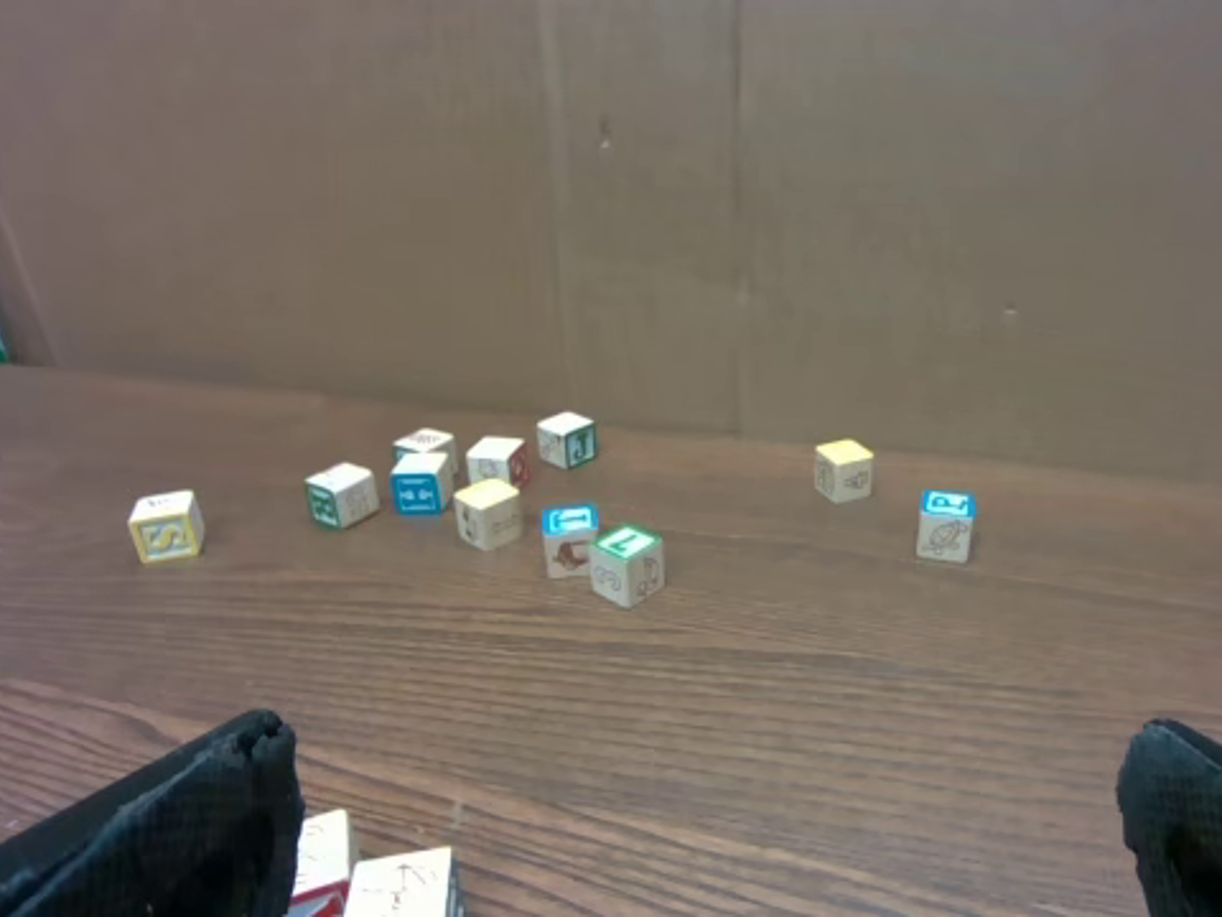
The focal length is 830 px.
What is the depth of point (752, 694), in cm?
38.5
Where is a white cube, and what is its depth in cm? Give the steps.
Location: (625, 559)
Opposite edges: (627, 526), (627, 607)
Size in pixels = 607 - 526 = 81 px
Physical size ≈ 4.4 cm
Depth = focal length × physical size / size in pixels = 830 × 4.4 / 81 = 45.1 cm
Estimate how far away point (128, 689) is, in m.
0.390
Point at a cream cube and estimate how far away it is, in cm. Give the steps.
Location: (166, 520)
Opposite edges: (160, 494), (171, 559)
Size in pixels = √((171 - 160)² + (559 - 494)²) = 66 px
Physical size ≈ 4.0 cm
Depth = focal length × physical size / size in pixels = 830 × 4.0 / 66 = 50.3 cm
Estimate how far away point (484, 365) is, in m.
0.712
